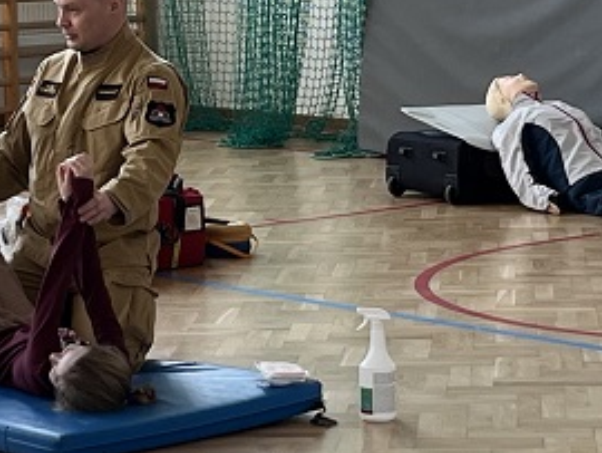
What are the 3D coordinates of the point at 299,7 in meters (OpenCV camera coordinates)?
(-0.01, -1.17, 11.78)

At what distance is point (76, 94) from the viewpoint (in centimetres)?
583

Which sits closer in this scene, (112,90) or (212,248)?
(112,90)

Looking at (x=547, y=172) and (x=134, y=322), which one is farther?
(x=547, y=172)

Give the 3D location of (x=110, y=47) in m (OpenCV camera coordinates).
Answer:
(-0.50, -0.47, 5.86)

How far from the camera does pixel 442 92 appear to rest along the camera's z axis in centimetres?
1119

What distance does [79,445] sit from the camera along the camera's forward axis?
5134mm

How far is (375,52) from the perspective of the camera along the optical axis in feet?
37.6

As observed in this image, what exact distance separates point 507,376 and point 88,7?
1538 millimetres

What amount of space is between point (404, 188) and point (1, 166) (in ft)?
13.5

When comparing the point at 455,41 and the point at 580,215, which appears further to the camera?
the point at 455,41

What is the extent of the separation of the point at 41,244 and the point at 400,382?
104 centimetres

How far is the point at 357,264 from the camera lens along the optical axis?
26.6 ft

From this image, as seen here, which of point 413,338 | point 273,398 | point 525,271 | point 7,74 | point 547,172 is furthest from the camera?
point 7,74

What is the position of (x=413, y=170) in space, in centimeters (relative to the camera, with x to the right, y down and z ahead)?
(50, -25, 985)

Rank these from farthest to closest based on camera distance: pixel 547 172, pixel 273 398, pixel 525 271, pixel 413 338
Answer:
1. pixel 547 172
2. pixel 525 271
3. pixel 413 338
4. pixel 273 398

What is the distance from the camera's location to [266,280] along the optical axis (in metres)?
7.78

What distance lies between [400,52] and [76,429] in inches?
253

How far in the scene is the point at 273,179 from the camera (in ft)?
34.5

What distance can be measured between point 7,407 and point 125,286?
0.49m

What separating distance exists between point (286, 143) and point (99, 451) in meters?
6.78

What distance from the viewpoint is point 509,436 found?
5.44 m

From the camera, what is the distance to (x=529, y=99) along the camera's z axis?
9.74 meters
